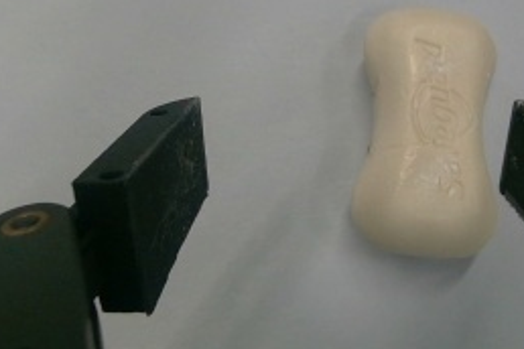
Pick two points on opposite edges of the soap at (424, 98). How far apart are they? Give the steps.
Real size ≈ 9.0 cm
Edges: (424, 9), (424, 256)
Size in pixels = 256 - 9 = 247 px
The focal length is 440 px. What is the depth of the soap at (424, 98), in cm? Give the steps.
Distance = focal length * real size / size in pixels = 440 * 9.0 / 247 = 16.0 cm
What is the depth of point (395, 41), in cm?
16.0
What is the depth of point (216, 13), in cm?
18.9
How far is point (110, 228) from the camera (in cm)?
7.3
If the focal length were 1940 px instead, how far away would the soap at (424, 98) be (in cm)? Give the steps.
Distance = focal length * real size / size in pixels = 1940 * 9.0 / 247 = 70.7 cm
